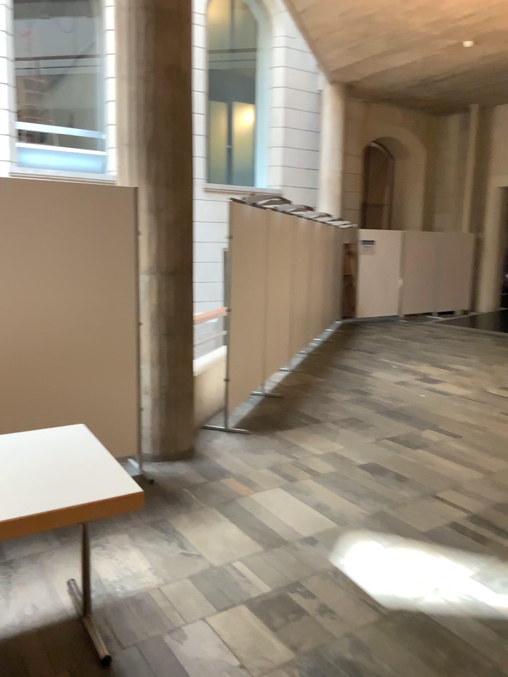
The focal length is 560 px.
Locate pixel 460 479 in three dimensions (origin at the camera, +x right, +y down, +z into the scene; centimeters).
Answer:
(143, 102, 390)

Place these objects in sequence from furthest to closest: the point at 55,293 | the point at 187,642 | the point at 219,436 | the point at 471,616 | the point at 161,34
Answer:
the point at 219,436 > the point at 161,34 > the point at 55,293 > the point at 471,616 > the point at 187,642

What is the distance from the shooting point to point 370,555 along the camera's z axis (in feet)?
9.52

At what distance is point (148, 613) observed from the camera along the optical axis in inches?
94.9

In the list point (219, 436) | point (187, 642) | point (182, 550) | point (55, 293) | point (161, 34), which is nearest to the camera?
point (187, 642)

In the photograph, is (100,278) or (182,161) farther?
(182,161)

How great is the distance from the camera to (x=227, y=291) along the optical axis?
15.2ft

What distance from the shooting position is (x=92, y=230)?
353 cm

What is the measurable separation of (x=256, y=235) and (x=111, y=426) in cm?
208

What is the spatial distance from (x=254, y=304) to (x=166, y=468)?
170cm

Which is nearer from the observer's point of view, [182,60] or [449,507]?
[449,507]

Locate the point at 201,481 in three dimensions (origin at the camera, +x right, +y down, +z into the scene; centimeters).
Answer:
(-35, 101, 377)

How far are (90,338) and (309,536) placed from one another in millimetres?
1811

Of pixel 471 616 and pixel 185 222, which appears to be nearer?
pixel 471 616

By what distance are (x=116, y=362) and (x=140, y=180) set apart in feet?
4.06

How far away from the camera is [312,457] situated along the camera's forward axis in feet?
14.0

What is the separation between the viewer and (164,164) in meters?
3.81

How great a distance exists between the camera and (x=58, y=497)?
1867 mm

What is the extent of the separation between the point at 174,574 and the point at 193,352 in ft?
6.30

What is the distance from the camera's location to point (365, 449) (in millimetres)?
4418

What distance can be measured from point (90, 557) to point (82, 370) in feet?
3.97

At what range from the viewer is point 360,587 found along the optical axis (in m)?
2.62

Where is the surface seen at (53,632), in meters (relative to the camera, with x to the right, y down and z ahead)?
(-0.81, 1.21, 2.27)
